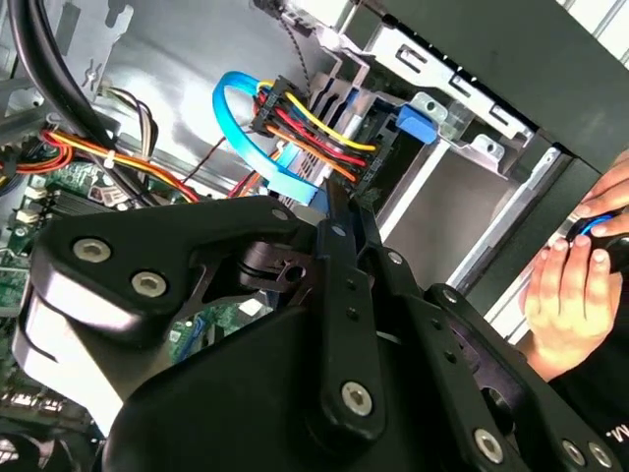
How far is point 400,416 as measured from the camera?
0.238 feet

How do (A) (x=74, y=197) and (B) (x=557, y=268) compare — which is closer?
(A) (x=74, y=197)

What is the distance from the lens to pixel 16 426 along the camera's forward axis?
1.011ft

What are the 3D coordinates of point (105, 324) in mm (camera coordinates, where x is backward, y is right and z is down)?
(-66, -36, 15)

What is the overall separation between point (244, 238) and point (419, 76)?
3.67 inches

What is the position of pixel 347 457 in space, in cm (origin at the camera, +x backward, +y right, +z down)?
(-6.1, 0.5, 3.5)

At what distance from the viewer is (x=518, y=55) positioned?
0.464 ft

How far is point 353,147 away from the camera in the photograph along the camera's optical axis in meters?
0.16

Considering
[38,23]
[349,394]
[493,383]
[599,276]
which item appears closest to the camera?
[349,394]

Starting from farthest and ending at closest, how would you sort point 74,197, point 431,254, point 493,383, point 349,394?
point 74,197 → point 431,254 → point 493,383 → point 349,394

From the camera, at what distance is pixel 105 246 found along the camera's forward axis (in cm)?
7.2

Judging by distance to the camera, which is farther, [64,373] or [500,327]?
[500,327]

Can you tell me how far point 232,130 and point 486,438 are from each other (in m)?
0.13

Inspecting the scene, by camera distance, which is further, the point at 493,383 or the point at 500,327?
the point at 500,327

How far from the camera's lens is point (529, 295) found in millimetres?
419

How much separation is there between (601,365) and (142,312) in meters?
0.59

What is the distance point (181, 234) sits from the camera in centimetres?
8.5

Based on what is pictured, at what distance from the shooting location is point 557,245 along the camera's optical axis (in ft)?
1.27

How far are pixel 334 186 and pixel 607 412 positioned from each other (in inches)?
21.26

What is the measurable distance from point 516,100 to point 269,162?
0.10 metres

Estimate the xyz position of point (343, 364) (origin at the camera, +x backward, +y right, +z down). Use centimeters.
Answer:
(-6.9, 0.5, 2.3)

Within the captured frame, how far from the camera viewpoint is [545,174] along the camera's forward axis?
171mm
